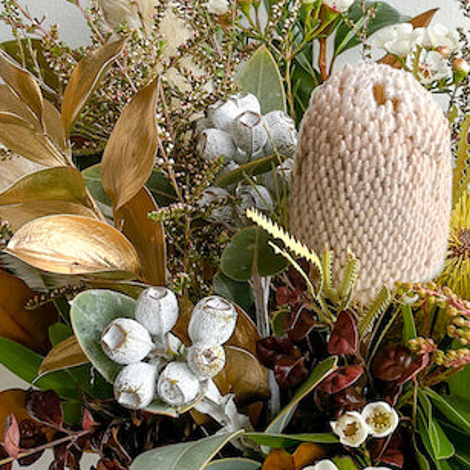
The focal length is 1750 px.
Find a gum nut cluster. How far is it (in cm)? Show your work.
Position in the image: (170, 359)
Opposite edges: (115, 319), (245, 421)
Apparent span = √((245 - 115)² + (421 - 319)²) = 165 px
True span ≈ 7.3 cm
Depth = focal length × true span / apparent span = 1750 × 7.3 / 165 = 77.4 cm
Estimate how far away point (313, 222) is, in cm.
78.4
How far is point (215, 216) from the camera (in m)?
0.849
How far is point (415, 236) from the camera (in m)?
0.781
